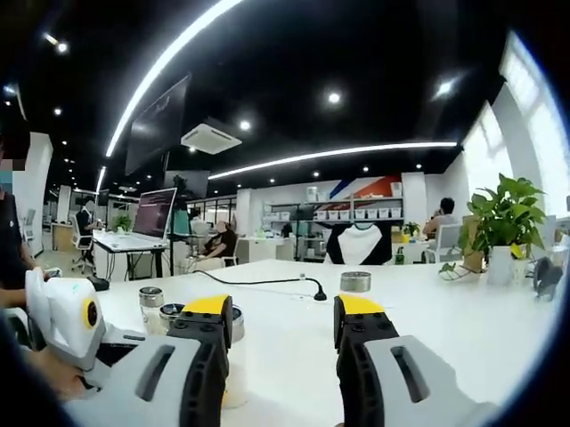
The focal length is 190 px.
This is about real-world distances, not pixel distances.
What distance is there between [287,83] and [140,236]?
8.235 feet

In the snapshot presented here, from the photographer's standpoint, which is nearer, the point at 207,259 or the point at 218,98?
the point at 207,259

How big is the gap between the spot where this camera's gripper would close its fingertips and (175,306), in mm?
185

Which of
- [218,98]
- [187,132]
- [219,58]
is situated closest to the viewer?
[219,58]

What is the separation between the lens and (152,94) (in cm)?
189.7

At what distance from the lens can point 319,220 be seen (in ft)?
17.19

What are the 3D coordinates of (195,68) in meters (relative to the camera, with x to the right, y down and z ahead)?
(-1.112, -1.851, 1.672)

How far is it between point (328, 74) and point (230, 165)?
3.67 m

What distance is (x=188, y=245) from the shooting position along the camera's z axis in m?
2.13

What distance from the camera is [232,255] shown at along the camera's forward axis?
2.36m

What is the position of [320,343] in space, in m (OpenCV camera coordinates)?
(0.063, 0.220, 0.260)

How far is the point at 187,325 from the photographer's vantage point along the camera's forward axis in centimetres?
6.3

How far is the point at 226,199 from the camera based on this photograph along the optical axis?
5587mm

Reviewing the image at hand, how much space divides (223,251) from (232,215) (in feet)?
11.05

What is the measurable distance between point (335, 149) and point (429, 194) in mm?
2807

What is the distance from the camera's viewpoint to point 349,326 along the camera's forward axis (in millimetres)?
70

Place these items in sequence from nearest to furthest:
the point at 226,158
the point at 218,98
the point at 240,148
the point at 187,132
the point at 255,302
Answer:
the point at 255,302 → the point at 218,98 → the point at 187,132 → the point at 240,148 → the point at 226,158

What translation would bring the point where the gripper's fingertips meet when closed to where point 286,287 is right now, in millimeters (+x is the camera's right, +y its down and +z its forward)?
(0, 193, 474)

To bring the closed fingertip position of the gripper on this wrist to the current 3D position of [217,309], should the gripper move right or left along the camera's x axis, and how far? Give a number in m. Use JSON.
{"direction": "left", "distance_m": 0.045}

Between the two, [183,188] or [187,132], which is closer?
[183,188]

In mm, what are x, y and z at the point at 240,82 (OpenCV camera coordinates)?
(-588, -1810, 2079)

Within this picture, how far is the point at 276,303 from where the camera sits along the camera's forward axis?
0.46 metres

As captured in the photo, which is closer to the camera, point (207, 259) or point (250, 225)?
point (207, 259)

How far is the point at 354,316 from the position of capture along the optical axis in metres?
0.08

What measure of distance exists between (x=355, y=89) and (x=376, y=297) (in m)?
2.76

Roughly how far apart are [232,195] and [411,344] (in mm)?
5859

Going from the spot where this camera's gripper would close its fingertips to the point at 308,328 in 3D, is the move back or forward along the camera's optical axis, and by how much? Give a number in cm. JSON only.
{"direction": "forward", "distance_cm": 19.1}
